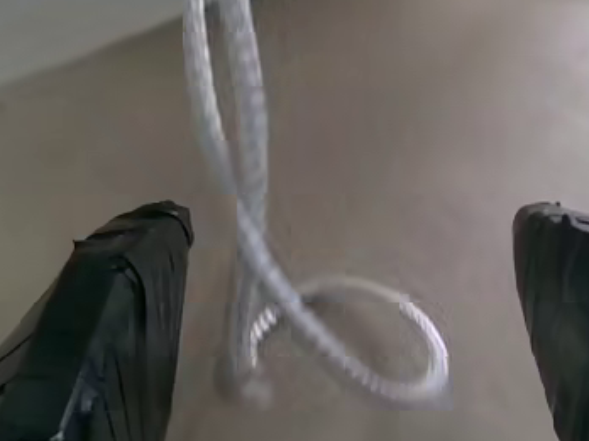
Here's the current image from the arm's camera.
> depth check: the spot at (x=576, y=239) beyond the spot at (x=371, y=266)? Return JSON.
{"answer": false}
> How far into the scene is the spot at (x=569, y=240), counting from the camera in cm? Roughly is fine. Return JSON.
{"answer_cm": 8}
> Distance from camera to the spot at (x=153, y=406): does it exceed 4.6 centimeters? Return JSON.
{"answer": true}
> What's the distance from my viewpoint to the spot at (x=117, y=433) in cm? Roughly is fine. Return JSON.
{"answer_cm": 7}
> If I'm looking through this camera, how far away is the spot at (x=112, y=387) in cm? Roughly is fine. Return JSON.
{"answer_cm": 7}
